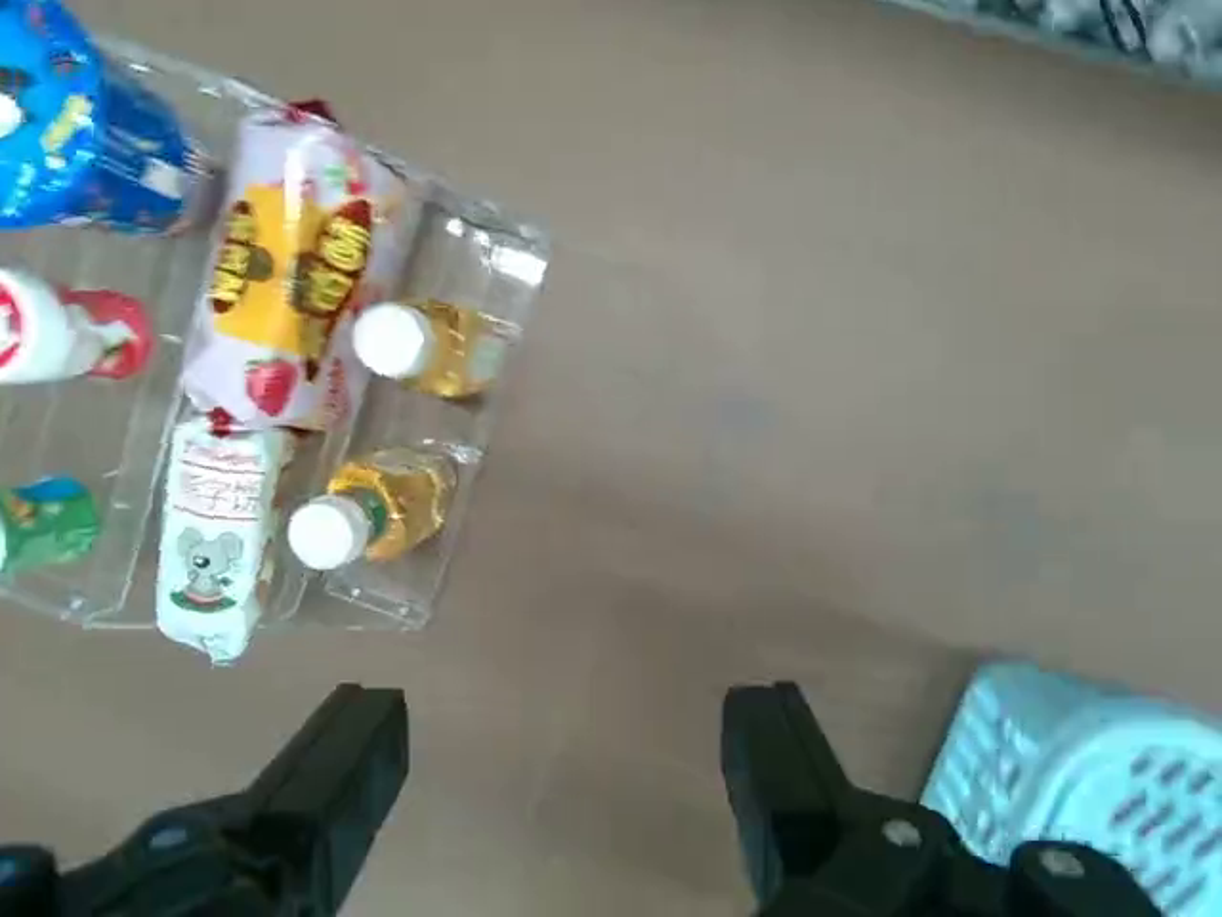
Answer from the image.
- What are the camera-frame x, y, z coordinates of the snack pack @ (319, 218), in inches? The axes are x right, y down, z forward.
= (-6.3, -5.3, 15.6)
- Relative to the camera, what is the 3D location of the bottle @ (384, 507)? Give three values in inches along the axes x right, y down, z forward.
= (-5.7, 1.0, 18.0)
